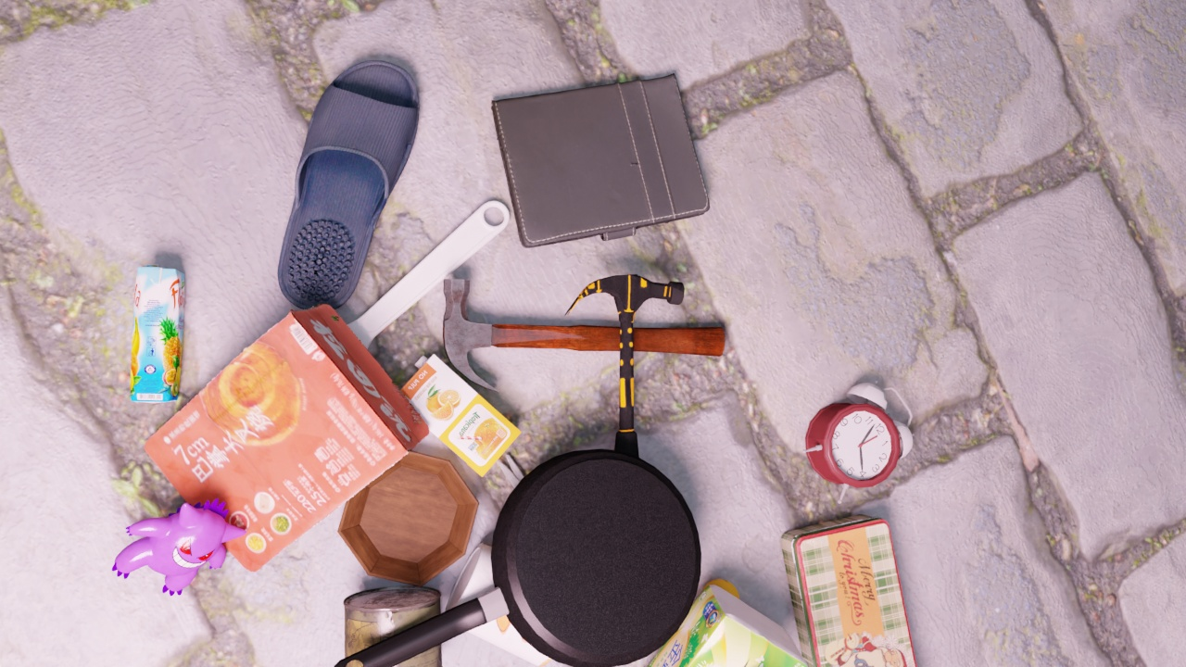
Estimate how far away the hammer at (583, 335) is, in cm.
88.5
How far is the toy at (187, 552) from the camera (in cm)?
77.0
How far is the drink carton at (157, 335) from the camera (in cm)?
79.1
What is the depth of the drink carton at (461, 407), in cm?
84.6
